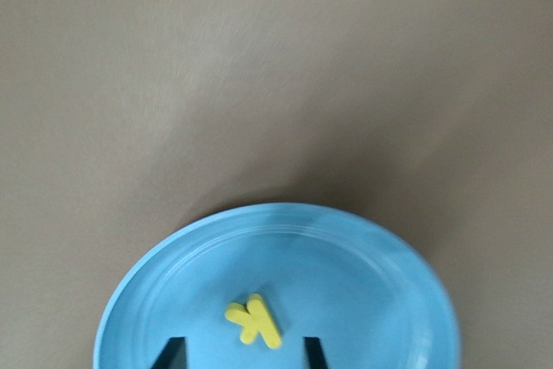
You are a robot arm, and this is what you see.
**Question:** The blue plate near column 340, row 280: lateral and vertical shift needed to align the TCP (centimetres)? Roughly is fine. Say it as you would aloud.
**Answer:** right: five centimetres / up: two centimetres

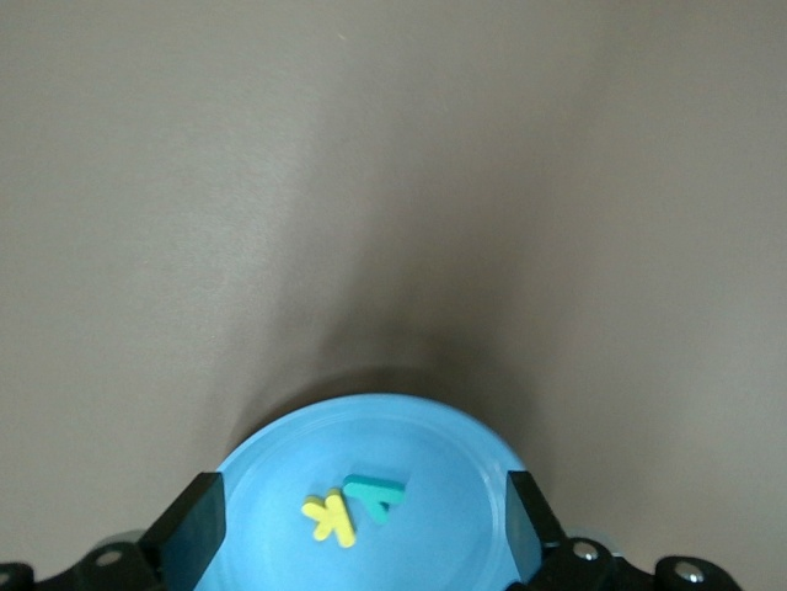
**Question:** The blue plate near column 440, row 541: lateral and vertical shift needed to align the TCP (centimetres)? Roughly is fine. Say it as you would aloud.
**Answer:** right: four centimetres / down: nine centimetres

